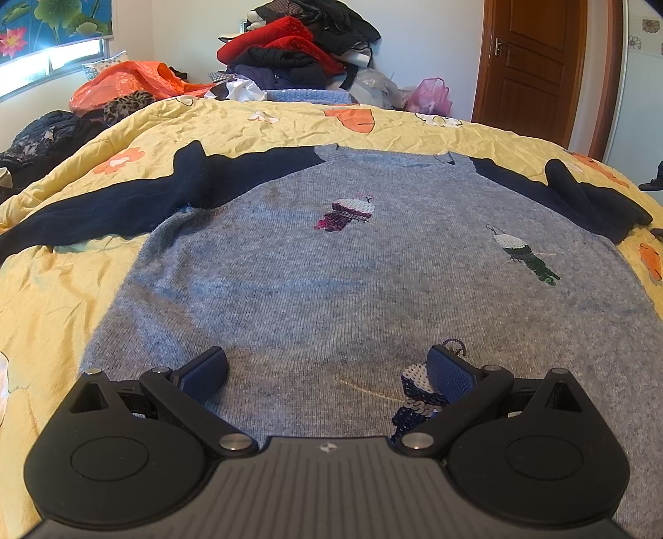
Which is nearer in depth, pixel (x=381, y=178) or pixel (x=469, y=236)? Pixel (x=469, y=236).
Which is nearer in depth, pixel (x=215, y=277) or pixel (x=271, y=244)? Pixel (x=215, y=277).
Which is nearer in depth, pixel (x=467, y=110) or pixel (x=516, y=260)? Pixel (x=516, y=260).
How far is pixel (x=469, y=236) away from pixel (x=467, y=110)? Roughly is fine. Approximately 228 cm.
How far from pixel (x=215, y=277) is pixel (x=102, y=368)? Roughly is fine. Approximately 9 cm.
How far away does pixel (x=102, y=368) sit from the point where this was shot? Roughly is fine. Approximately 12 cm.
